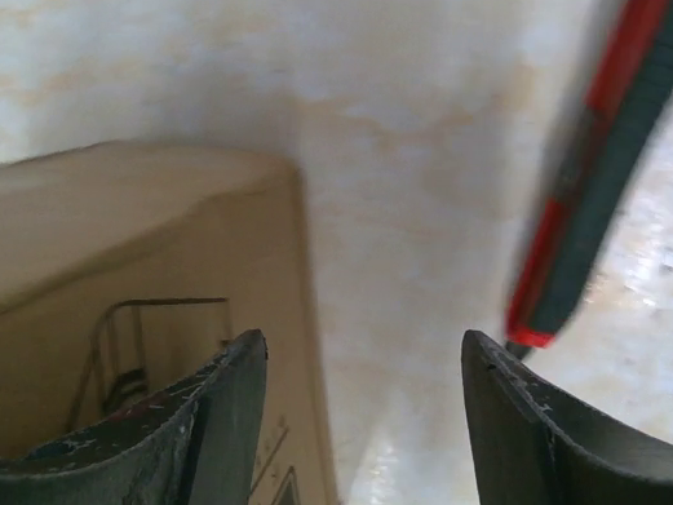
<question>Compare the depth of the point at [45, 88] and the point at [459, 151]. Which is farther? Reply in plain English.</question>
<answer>The point at [45, 88], I'd say.</answer>
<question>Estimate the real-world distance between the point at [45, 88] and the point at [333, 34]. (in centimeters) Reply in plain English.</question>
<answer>I'd say 13.8 cm.</answer>
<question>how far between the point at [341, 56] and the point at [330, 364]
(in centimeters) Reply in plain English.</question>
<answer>~13.4 cm</answer>
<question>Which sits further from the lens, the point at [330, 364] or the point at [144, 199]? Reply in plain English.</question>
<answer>The point at [330, 364].</answer>
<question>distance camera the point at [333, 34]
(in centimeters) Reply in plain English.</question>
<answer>Approximately 21.2 cm.</answer>
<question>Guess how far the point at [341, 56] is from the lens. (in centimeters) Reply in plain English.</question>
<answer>I'd estimate 21.3 cm.</answer>
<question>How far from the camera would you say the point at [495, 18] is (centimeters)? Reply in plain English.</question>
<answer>That's 19.2 cm.</answer>
